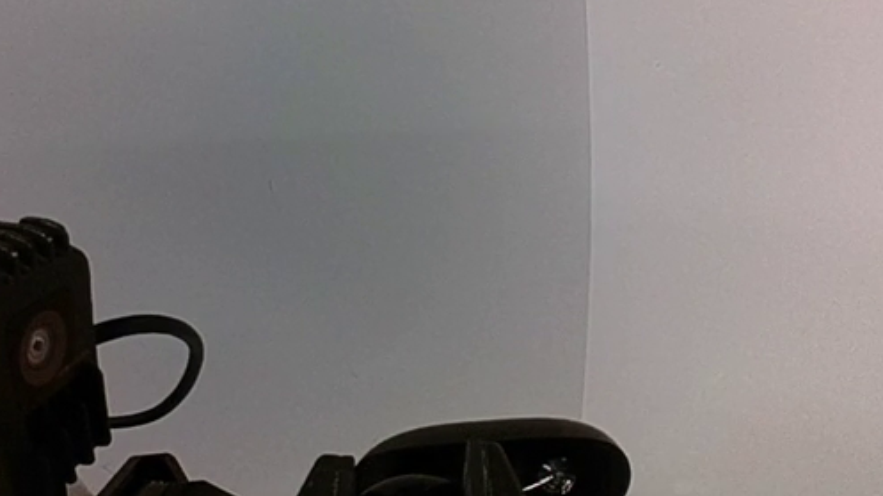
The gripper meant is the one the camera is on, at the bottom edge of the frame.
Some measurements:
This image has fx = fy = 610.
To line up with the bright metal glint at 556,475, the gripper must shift right.
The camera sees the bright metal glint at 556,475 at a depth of 10.1 centimetres.
